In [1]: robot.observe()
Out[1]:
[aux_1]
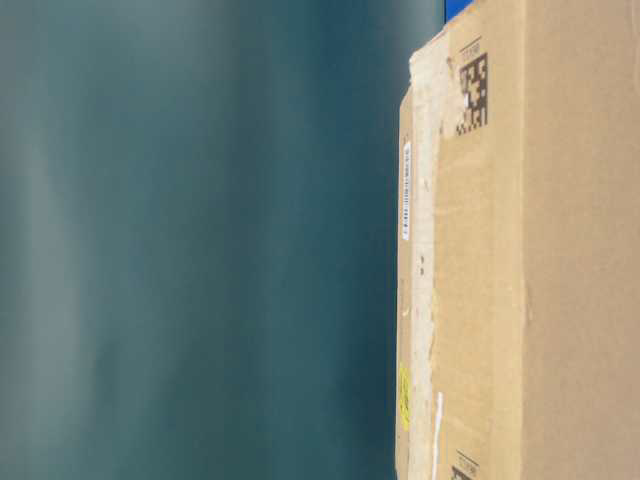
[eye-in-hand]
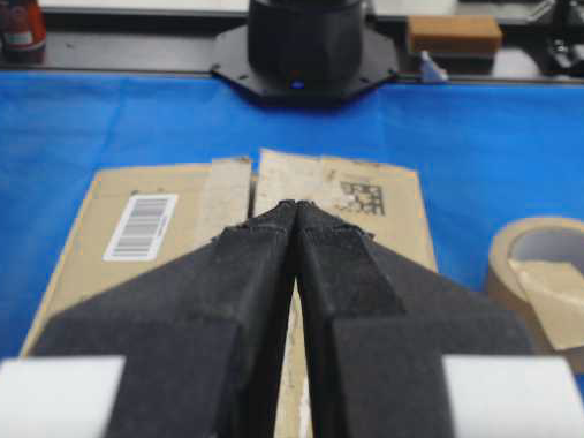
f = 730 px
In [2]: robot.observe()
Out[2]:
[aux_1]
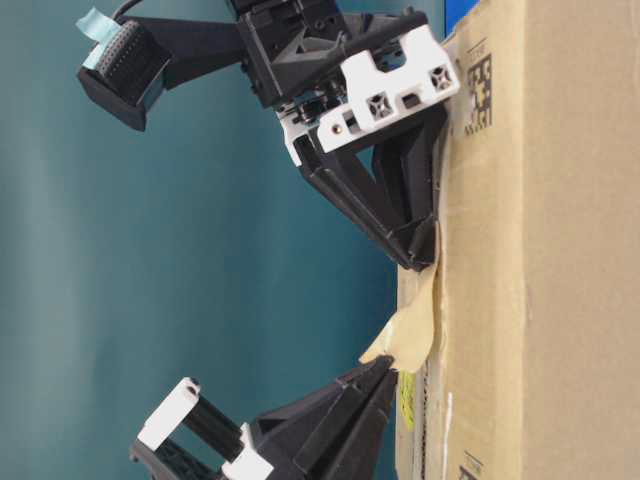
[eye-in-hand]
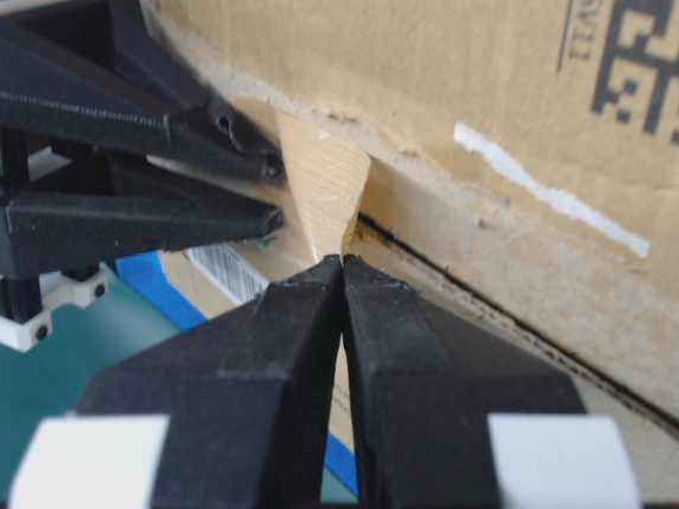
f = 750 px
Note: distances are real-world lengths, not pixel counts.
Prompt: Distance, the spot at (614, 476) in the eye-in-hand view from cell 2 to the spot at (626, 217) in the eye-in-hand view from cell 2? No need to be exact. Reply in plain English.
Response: It's about 4 cm.

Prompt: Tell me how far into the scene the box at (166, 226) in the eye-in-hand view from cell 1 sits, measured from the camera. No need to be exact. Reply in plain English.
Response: I'd estimate 41 cm.

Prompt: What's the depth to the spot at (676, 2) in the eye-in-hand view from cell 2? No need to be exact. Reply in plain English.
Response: About 8 cm.

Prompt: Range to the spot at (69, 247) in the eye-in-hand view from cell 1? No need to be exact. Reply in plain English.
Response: 39 cm, roughly.

